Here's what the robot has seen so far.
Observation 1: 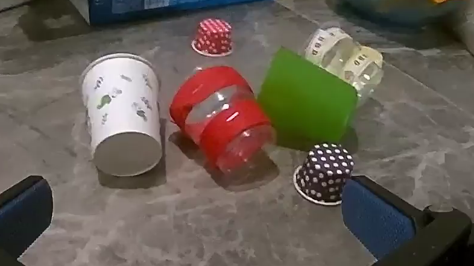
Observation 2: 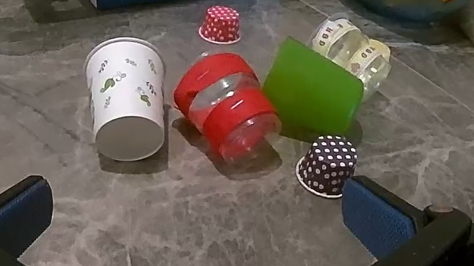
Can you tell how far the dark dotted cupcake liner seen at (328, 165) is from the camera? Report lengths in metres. 0.321 m
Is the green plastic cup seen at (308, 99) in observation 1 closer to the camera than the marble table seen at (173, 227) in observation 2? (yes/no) no
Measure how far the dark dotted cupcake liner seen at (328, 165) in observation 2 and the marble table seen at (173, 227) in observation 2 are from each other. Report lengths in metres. 0.123 m
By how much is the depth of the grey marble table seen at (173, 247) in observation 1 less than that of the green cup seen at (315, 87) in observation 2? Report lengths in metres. 0.074 m
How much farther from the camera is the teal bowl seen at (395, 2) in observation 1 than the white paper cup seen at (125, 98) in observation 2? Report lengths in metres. 0.260 m
